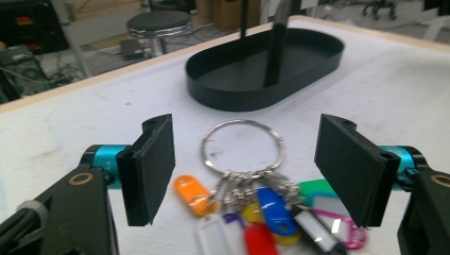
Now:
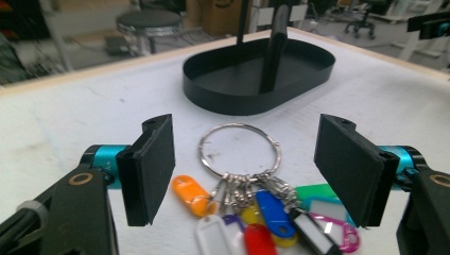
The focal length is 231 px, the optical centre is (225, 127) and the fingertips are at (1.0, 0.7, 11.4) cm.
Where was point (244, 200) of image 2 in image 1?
[244, 198]
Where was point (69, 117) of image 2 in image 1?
[78, 123]
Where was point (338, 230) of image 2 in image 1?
[343, 226]
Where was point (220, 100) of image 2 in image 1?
[223, 97]
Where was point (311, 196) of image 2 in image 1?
[315, 191]
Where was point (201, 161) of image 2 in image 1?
[203, 160]
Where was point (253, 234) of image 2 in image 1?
[253, 232]
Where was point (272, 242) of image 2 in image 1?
[273, 240]
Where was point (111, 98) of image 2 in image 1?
[118, 102]
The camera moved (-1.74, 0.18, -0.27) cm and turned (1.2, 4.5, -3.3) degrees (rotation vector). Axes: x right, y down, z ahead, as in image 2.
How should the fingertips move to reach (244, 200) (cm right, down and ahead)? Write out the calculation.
Same point in image 1: (244, 198)
Lens distortion: small
Without the rotation = (244, 198) rotated by (-1.2, -4.5, 3.3) degrees = (222, 204)
Disparity in x = 222 - 244 = -22 px
Pixels from centre = 222 - 225 = -3 px
Depth = (focal length * move right - pixels from centre * move ahead) / disparity = (231 * (-1.74) - (-3) * (-0.27)) / (-22) = (-401.94 - 0.81) / (-22) = -402.75 / (-22) = 18.3 cm
Right of the camera = (x - centre x) * depth / focal length = (244 - 225) * 18.3 / 231 = 1.5 cm
Down from the camera = (y - centre y) * depth / focal length = (200 - 127) * 18.3 / 231 = 5.8 cm
Offset = (right, down, depth) - fingertips = (1.5, 5.8, 18.3) - (1.0, 0.7, 11.4) = (0.5, 5.1, 6.9) cm
Is that point where the fingertips would close? no
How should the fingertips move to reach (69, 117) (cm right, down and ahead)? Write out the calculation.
Same point in image 1: (78, 123)
Lens distortion: small
Without the rotation = (78, 123) rotated by (-1.2, -4.5, 3.3) degrees = (52, 118)
Disparity in x = 52 - 69 = -17 px
Pixels from centre = 52 - 225 = -173 px
Depth = (focal length * move right - pixels from centre * move ahead) / disparity = (231 * (-1.74) - (-173) * (-0.27)) / (-17) = (-401.94 - 46.71) / (-17) = -448.65 / (-17) = 26.4 cm
Right of the camera ≈ -18.0 cm
Down from the camera ≈ -1.2 cm
Offset = (right, down, depth) - fingertips = (-18.0, -1.2, 26.4) - (1.0, 0.7, 11.4) = (-19.0, -1.9, 15.0) cm
Is that point where the fingertips would close? no
